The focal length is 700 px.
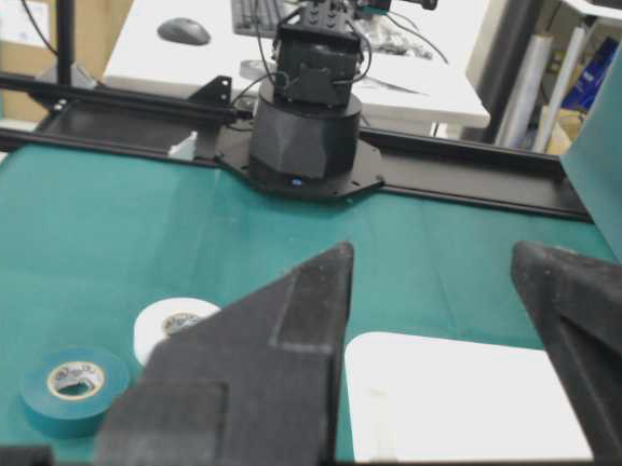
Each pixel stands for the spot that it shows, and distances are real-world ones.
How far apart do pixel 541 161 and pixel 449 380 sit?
571mm

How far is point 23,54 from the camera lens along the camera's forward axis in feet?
8.224

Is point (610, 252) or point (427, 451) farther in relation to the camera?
point (610, 252)

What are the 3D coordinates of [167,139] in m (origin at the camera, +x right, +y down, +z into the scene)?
(-0.184, -0.120, 0.902)

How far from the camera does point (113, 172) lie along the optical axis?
801 millimetres

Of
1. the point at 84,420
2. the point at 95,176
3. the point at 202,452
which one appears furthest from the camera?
the point at 95,176

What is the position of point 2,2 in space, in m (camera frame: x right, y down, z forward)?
(-1.062, -0.795, 2.417)

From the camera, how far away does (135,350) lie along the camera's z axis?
1.786 ft

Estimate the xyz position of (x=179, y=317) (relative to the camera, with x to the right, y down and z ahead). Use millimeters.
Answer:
(-104, 67, 559)

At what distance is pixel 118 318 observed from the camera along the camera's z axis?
0.580m

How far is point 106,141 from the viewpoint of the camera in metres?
0.857

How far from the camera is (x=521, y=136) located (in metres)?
2.684

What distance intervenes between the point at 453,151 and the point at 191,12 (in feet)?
2.402

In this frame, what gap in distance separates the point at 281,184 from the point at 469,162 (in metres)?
0.330

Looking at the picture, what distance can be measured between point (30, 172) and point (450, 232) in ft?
1.558

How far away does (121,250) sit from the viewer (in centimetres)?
66.7

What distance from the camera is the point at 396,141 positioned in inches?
39.38

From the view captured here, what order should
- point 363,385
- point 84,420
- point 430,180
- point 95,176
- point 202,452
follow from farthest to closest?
point 430,180 → point 95,176 → point 363,385 → point 84,420 → point 202,452

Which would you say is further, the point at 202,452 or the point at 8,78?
the point at 8,78

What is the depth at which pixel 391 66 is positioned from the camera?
139.1cm

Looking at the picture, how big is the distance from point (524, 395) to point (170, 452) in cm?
53.7

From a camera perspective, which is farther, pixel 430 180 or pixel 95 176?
pixel 430 180

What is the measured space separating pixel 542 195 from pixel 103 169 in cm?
56.8
